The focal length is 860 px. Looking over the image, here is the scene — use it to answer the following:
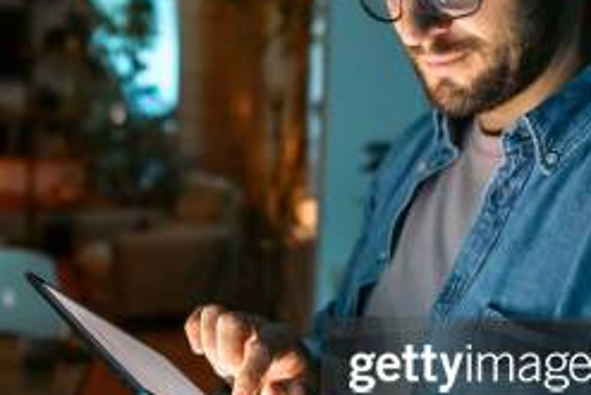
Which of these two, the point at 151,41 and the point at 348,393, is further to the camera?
the point at 151,41

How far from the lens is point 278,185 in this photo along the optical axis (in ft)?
17.5

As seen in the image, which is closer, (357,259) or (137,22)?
(357,259)

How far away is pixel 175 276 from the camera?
4955 millimetres

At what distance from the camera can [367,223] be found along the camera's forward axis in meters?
1.17

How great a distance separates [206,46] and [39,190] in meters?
2.18

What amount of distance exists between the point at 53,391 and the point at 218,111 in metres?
5.25

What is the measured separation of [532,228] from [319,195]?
2.66m

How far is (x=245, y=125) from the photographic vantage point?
22.4ft

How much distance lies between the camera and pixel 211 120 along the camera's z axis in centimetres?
705

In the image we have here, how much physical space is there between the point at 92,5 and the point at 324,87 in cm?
388

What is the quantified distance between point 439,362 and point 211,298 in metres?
4.23

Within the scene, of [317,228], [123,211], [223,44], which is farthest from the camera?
[223,44]

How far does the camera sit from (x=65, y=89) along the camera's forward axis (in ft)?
24.7

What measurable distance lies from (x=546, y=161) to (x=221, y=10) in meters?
6.04

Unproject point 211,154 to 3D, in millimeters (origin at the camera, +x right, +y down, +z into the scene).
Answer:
(-690, -349, 7026)

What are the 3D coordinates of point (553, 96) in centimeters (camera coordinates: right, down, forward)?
(23, -9, 81)

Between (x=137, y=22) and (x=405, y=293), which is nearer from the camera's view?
(x=405, y=293)

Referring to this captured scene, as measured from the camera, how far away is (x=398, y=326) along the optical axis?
0.96 m

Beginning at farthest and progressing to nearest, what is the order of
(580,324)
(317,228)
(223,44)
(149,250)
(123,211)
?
(223,44) > (123,211) > (149,250) > (317,228) > (580,324)

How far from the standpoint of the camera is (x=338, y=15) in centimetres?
321

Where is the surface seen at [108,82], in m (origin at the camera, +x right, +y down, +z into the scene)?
(-1.44, -0.89, 6.58)

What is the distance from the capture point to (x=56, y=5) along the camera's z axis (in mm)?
7655
